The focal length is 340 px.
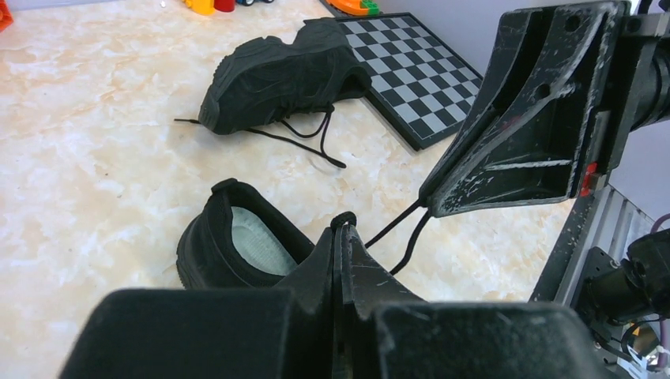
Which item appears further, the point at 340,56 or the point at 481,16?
the point at 481,16

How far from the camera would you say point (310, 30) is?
1.532 ft

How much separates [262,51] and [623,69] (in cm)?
32.4

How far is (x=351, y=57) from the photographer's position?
48.6cm

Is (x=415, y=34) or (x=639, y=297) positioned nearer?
(x=639, y=297)

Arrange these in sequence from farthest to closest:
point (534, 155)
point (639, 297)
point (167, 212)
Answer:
point (639, 297), point (167, 212), point (534, 155)

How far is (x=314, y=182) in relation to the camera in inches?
17.11

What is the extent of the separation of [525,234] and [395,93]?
304 mm

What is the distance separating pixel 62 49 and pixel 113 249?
11.15 inches

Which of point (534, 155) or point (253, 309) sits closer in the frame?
point (253, 309)

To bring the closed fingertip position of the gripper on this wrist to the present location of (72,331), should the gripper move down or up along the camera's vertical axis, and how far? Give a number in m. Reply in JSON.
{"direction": "down", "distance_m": 0.093}

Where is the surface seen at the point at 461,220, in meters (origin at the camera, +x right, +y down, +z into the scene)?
(0.172, 0.044, 0.488)

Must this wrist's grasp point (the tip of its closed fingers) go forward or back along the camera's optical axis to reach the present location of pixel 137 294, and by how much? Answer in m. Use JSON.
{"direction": "back", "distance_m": 0.116}

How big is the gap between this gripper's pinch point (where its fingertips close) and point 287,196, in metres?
0.27

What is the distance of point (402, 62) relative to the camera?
640mm

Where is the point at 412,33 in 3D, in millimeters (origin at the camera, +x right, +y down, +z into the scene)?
(153, -334, 728)

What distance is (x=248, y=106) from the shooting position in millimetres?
359

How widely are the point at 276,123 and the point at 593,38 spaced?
0.37 m

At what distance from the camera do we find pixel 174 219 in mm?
345

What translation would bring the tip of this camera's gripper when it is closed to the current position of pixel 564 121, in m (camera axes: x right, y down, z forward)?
(0.118, -0.055, 0.029)

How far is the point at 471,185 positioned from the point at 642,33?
0.10m

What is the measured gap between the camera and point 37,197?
0.31 metres

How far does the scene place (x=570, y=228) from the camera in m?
0.57

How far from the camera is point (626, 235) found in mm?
608

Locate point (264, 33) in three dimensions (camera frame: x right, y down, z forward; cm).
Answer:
(-12.9, -26.5, 57.6)

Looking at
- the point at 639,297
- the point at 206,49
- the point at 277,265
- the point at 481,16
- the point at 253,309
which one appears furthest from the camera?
the point at 481,16

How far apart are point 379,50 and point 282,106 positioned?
1.040 feet
